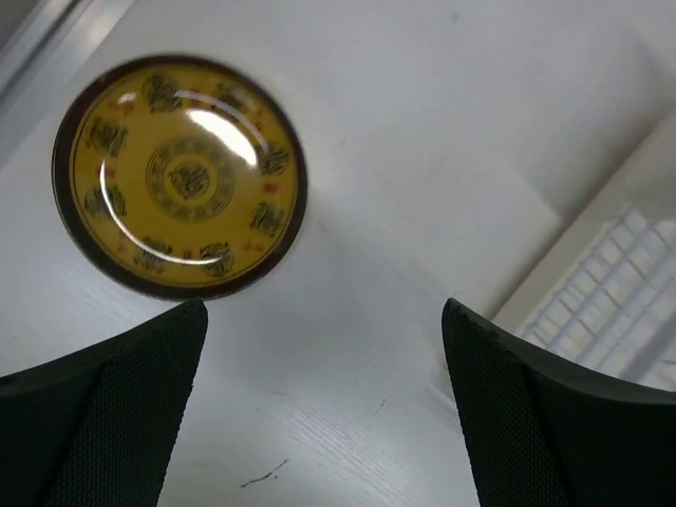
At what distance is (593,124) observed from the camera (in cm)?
31.4

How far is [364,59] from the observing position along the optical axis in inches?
10.93

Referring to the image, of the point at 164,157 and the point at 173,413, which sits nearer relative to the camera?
the point at 173,413

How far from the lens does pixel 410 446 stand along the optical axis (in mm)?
332

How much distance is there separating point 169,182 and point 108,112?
5.3cm

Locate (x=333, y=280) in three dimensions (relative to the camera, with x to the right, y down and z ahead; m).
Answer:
(-0.003, 0.017, 0.298)

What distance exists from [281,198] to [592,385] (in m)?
0.228

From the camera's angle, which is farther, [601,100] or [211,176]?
[601,100]

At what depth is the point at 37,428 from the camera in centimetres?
6.6

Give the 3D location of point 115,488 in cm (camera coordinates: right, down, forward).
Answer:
(-4.8, 5.0, 8.9)

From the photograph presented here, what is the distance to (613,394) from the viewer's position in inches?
2.54

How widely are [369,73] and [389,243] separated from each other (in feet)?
0.385

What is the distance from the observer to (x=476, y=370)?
0.108m

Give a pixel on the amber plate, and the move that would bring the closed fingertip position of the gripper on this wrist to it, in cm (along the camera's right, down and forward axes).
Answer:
(181, 174), offset (-9.5, -7.0, 11.7)

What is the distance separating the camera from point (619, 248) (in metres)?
0.315

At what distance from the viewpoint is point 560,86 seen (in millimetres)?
304

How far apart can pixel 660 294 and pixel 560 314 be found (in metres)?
0.092

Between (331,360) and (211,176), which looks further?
(331,360)
